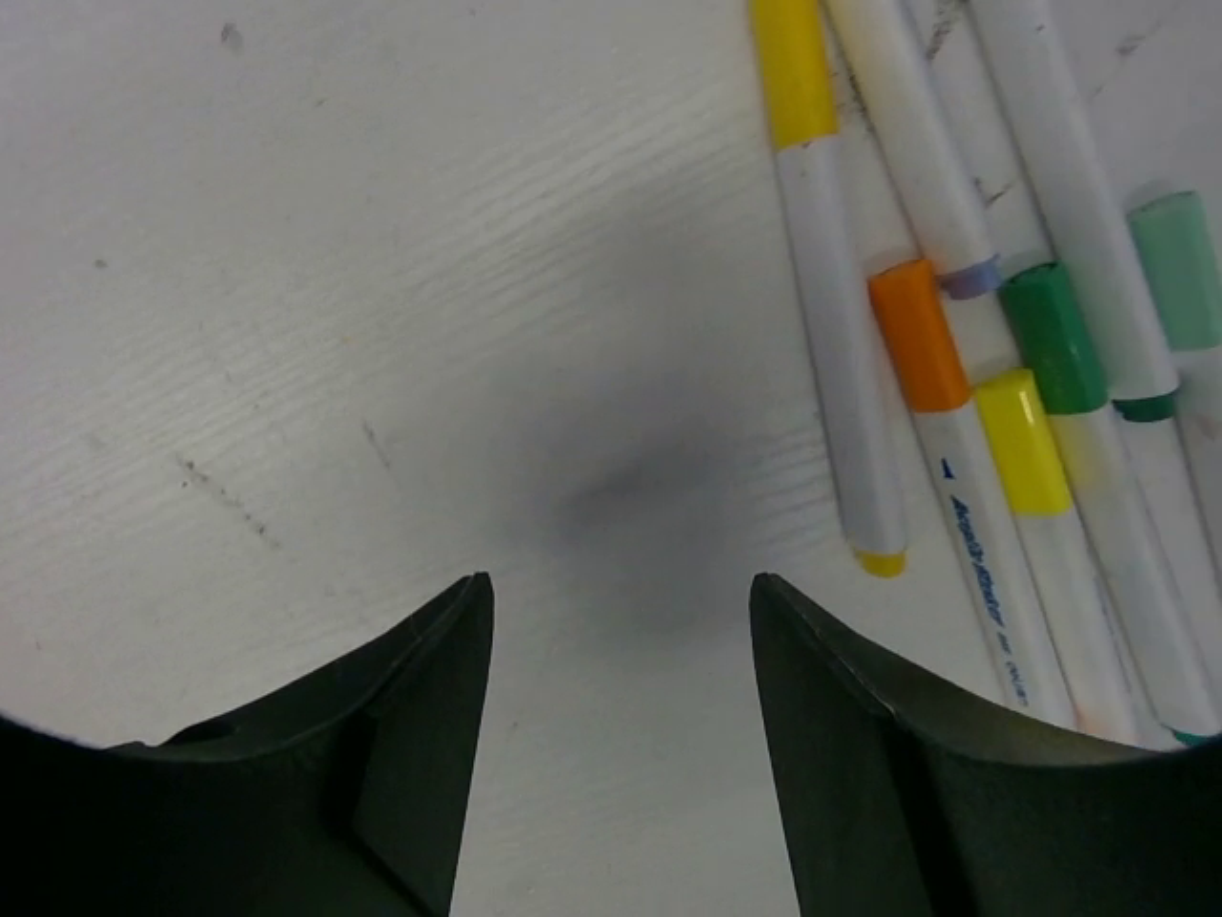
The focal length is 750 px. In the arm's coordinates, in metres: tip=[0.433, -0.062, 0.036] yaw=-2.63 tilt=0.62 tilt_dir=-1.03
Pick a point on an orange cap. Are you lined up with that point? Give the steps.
Orange cap: pixel (905, 297)
Going straight down, the gripper lands at: (622, 525)
Offset right in the image ≈ 0.057 m
Offset up in the image ≈ 0.051 m
Image right, in the arm's axes = (cos(yaw), sin(yaw)) = (cos(-2.63), sin(-2.63)) = (-0.872, -0.490)
Image up, in the arm's axes = (-sin(yaw), cos(yaw)) = (0.490, -0.872)
Move = offset right × image right + offset up × image up = 0.057 × (-0.872, -0.490) + 0.051 × (0.490, -0.872) = (-0.025, -0.072) m
Goal = tip + move = (0.433, -0.062) + (-0.025, -0.072) = (0.408, -0.134) m
Length of the move = √((-0.025)² + (-0.072)²) = 0.076 m
Lined up (within 0.02 m)? 0.076 ≥ 0.02, so no
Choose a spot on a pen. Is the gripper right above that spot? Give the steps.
Pen: pixel (795, 77)
Going straight down, the gripper lands at: (622, 525)
Offset right in the image ≈ 0.033 m
Offset up in the image ≈ 0.092 m
Image right, in the arm's axes = (cos(yaw), sin(yaw)) = (cos(-2.63), sin(-2.63)) = (-0.872, -0.490)
Image up, in the arm's axes = (-sin(yaw), cos(yaw)) = (0.490, -0.872)
Move = offset right × image right + offset up × image up = 0.033 × (-0.872, -0.490) + 0.092 × (0.490, -0.872) = (0.016, -0.096) m
Goal = tip + move = (0.433, -0.062) + (0.016, -0.096) = (0.449, -0.158) m
Length of the move = √(0.016² + (-0.096)²) = 0.097 m
Lined up (within 0.02 m)? 0.097 ≥ 0.02, so no
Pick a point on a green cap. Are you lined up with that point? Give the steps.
Green cap: pixel (1037, 300)
Going straight down, the gripper lands at: (622, 525)
Offset right in the image ≈ 0.083 m
Offset up in the image ≈ 0.051 m
Image right, in the arm's axes = (cos(yaw), sin(yaw)) = (cos(-2.63), sin(-2.63)) = (-0.872, -0.490)
Image up, in the arm's axes = (-sin(yaw), cos(yaw)) = (0.490, -0.872)
Move = offset right × image right + offset up × image up = 0.083 × (-0.872, -0.490) + 0.051 × (0.490, -0.872) = (-0.047, -0.085) m
Goal = tip + move = (0.433, -0.062) + (-0.047, -0.085) = (0.386, -0.147) m
Length of the move = √((-0.047)² + (-0.085)²) = 0.097 m
Lined up (within 0.02 m)? 0.097 ≥ 0.02, so no
